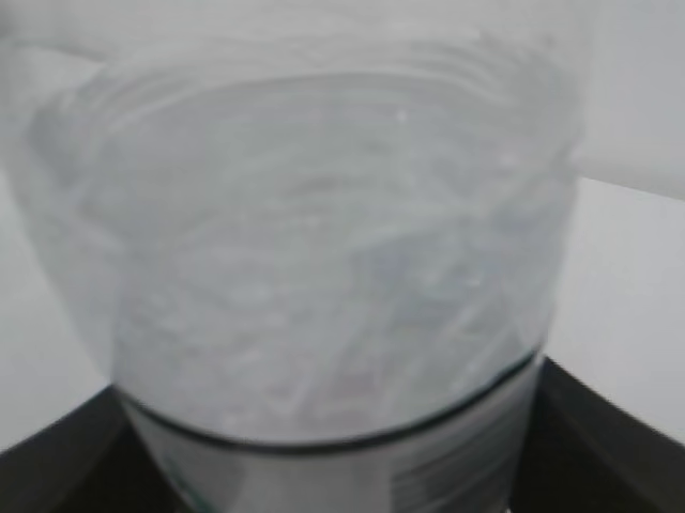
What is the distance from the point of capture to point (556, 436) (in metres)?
0.080

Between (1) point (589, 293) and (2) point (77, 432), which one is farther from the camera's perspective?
(1) point (589, 293)

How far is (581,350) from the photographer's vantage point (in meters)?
0.213

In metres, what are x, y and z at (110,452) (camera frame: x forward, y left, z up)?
(0.072, 0.032, -0.029)

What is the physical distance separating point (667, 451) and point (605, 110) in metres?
0.279

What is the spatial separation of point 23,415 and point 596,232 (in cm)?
27.6

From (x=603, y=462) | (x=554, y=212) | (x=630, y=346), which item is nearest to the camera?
(x=603, y=462)

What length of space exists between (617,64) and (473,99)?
0.080m

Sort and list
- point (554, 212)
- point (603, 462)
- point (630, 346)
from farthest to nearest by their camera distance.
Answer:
point (554, 212) → point (630, 346) → point (603, 462)

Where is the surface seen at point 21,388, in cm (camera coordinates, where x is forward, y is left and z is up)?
(21.7, 13.2, -6.2)

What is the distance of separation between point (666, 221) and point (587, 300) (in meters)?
0.082

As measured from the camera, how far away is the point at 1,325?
0.818 feet

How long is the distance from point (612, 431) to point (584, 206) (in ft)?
0.807

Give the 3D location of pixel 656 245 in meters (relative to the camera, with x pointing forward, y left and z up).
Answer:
(0.264, -0.155, -0.004)

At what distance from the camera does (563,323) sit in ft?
0.742

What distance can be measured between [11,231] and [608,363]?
1.056ft

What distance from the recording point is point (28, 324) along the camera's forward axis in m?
0.248

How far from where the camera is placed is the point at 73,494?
0.207ft

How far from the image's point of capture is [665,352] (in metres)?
0.209

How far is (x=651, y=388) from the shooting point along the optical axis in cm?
19.6

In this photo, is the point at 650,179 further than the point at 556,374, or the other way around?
the point at 650,179

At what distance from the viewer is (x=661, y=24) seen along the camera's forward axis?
0.873 feet

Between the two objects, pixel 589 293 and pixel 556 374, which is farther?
pixel 589 293
